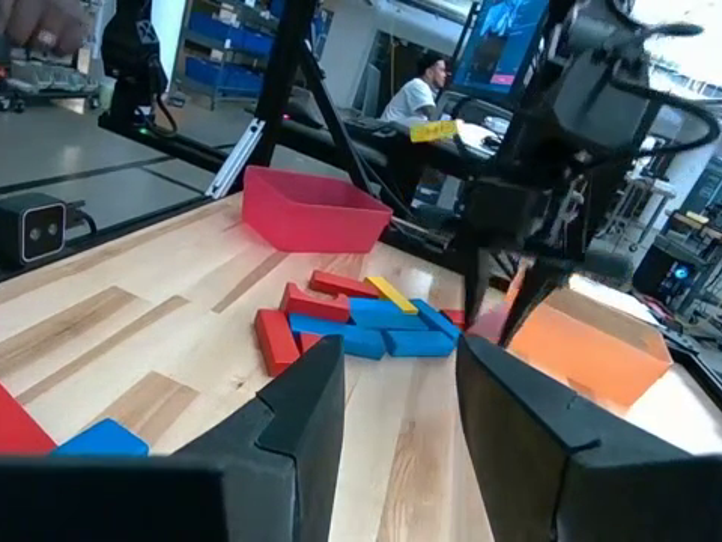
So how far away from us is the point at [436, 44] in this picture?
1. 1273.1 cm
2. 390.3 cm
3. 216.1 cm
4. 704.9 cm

2

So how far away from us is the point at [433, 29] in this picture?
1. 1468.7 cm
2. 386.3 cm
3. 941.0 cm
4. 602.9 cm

2

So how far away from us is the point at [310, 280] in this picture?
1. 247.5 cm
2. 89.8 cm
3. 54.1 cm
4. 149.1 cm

3

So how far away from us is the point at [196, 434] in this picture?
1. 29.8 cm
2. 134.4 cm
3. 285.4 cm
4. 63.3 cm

1

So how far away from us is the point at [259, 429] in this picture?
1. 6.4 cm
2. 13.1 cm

1

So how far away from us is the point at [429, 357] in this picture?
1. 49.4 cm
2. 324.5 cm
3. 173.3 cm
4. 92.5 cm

1

